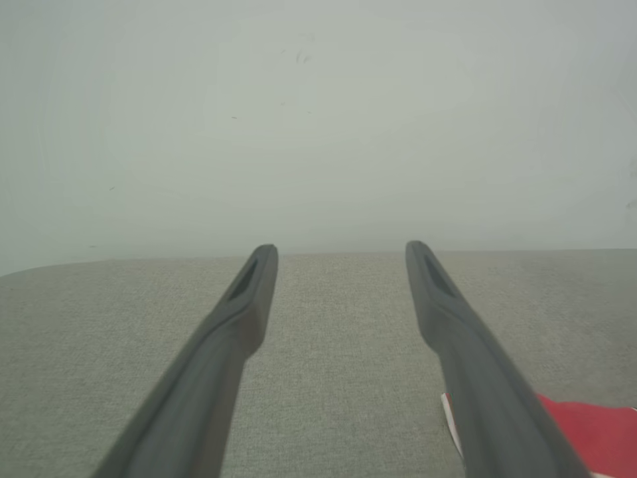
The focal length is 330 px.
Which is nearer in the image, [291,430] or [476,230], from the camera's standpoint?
[291,430]

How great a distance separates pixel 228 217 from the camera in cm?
61.3

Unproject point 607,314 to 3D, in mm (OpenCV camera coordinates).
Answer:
(328, 87, 332)

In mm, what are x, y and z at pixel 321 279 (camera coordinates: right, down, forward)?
(4, 49, 411)

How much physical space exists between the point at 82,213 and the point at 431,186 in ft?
2.052

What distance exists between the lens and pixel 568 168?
0.599 metres

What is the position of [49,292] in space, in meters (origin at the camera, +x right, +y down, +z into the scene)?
(-0.307, 0.061, 0.403)

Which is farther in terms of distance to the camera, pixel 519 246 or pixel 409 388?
pixel 519 246

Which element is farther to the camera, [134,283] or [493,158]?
[493,158]

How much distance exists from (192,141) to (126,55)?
0.145 m

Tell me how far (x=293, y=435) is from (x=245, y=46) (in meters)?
0.504

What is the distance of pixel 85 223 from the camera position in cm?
61.4

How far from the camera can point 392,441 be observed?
0.227 m

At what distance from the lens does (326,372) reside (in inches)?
11.01

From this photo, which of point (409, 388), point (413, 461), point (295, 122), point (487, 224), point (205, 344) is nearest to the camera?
point (205, 344)

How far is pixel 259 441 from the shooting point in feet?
0.762

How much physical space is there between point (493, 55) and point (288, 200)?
43.0 cm

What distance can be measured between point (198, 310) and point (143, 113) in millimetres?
353

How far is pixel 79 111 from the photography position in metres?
0.527

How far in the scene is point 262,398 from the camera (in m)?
0.262

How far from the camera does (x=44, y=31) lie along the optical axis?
47.5 cm

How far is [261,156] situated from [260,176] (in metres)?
0.035

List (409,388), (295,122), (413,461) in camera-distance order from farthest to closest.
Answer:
1. (295,122)
2. (409,388)
3. (413,461)
